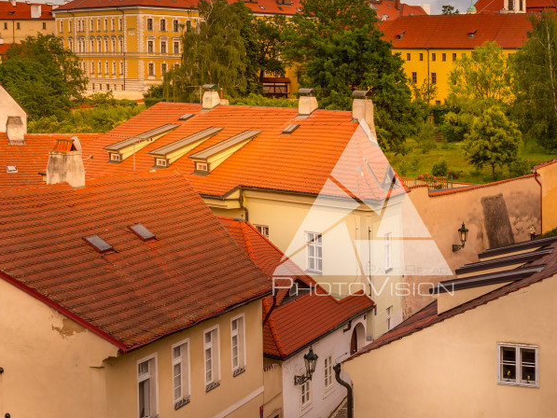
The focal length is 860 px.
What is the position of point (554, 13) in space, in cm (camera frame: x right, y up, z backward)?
(2219, 1576, -6742)

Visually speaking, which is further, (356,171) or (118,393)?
(356,171)

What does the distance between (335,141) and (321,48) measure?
26.0 meters

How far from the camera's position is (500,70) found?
65778 mm

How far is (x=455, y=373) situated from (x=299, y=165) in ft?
53.3

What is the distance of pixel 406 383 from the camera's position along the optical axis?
1499cm

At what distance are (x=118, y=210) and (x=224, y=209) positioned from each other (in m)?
11.0

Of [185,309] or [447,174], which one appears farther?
[447,174]

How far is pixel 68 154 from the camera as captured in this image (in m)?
20.4

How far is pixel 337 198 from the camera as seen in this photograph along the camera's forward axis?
2776 centimetres

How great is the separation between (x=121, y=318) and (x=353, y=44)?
40151mm

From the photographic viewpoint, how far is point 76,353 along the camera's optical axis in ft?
50.8

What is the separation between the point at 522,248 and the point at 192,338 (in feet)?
28.0

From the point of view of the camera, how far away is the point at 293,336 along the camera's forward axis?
23.1 metres

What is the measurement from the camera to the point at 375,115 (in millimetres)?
53149

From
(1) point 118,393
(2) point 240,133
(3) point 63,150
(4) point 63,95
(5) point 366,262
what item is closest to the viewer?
(1) point 118,393

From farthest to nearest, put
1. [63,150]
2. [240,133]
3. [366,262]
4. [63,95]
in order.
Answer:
[63,95]
[240,133]
[366,262]
[63,150]

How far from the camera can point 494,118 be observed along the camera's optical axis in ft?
162

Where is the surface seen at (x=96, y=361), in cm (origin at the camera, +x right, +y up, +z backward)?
(-314, -265, -1534)

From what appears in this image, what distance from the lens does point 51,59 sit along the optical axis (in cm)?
7707

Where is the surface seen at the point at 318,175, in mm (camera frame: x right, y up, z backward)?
(1354, 1114, -28894)

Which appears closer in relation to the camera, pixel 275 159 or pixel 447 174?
pixel 275 159

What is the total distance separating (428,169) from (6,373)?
42.5 meters
